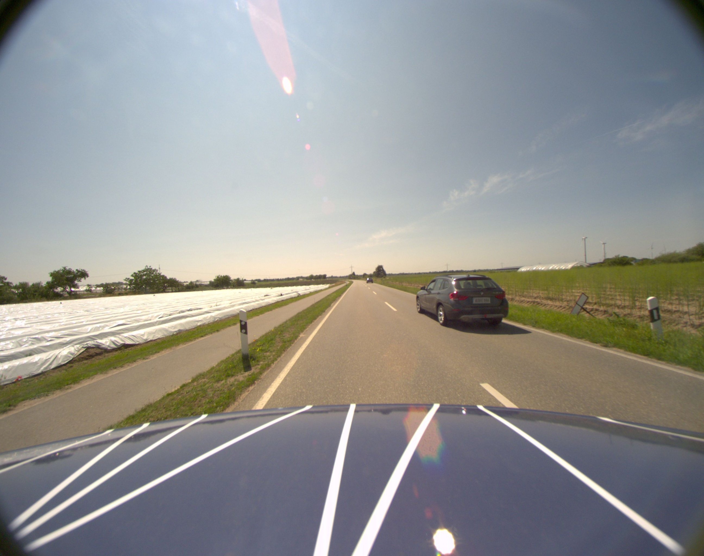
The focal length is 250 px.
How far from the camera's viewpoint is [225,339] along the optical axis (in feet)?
29.3

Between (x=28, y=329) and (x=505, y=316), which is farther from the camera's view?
(x=28, y=329)

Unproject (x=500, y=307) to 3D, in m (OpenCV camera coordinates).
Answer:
(2.89, 0.52, 4.87)

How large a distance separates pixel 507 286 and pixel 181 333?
13.2 metres

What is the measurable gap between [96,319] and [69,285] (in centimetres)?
6526

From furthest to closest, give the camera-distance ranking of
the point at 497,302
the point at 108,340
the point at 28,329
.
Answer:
the point at 28,329 → the point at 108,340 → the point at 497,302

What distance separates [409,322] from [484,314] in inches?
162

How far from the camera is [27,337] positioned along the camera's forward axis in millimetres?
10956

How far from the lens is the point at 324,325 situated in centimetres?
886

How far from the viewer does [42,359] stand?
6988 mm

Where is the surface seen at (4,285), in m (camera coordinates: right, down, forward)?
(-64.78, 0.88, 45.93)

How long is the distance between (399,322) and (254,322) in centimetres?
734

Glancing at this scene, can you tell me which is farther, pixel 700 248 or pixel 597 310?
pixel 700 248

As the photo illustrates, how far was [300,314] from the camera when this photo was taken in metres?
13.2

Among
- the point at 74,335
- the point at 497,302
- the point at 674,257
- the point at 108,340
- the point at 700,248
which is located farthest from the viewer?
the point at 700,248

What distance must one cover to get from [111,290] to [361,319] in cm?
8625

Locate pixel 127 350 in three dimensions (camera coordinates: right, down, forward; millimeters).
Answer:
(-8156, 2511, 8932)

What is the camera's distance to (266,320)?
1278 cm

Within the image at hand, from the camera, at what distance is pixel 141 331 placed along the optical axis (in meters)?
11.6

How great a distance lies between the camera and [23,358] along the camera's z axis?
7.63 m

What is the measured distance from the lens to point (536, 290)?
16.9ft

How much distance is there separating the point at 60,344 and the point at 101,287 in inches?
3086

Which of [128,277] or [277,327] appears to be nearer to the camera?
[277,327]
